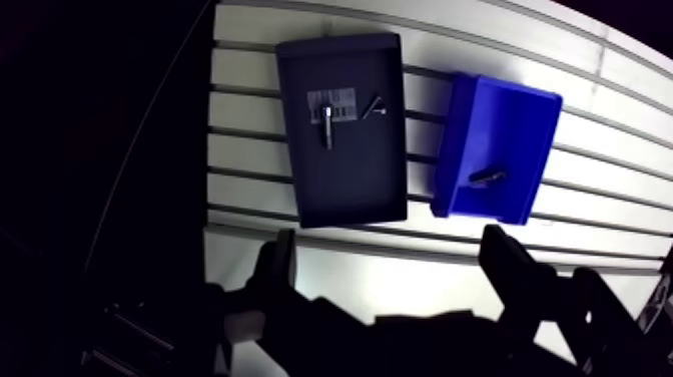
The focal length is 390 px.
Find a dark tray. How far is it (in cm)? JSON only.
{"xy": [349, 175], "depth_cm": 44.3}
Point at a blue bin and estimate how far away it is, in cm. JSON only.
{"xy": [503, 112], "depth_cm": 41.0}
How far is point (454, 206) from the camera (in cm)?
42.9
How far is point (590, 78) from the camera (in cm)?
38.7
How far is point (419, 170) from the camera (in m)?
0.445
